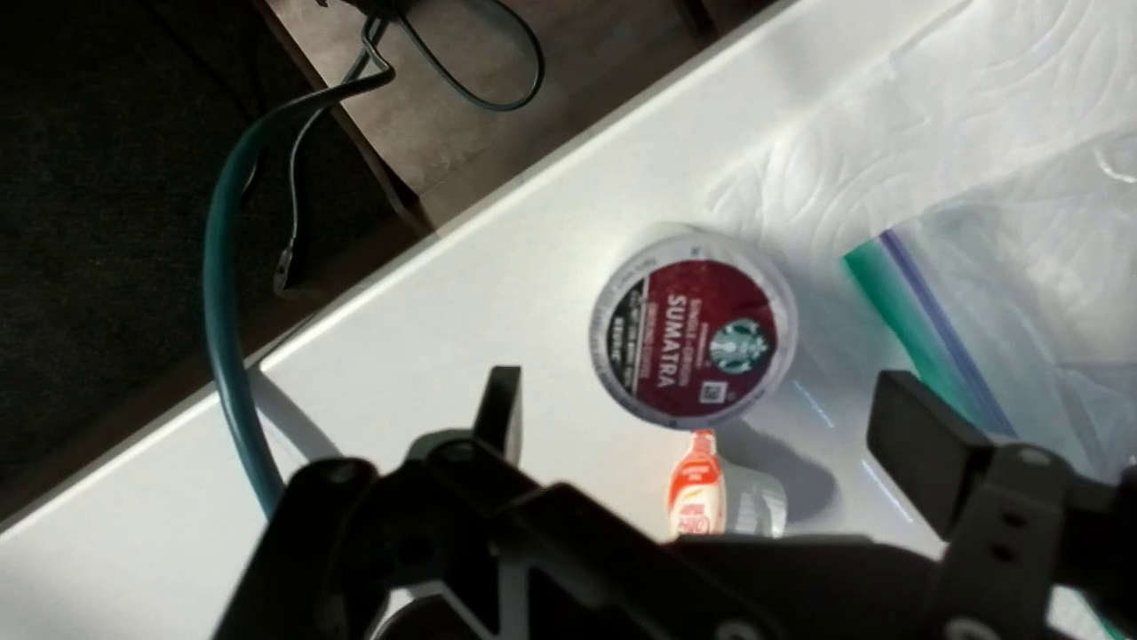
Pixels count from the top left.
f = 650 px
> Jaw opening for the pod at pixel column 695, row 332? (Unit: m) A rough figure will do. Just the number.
0.05
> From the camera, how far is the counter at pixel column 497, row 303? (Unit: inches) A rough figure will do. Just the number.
8
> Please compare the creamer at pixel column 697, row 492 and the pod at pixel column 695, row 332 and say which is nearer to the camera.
pod
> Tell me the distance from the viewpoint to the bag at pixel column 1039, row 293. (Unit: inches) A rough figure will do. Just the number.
8
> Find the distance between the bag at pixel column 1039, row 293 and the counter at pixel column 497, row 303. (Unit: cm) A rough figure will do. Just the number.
17
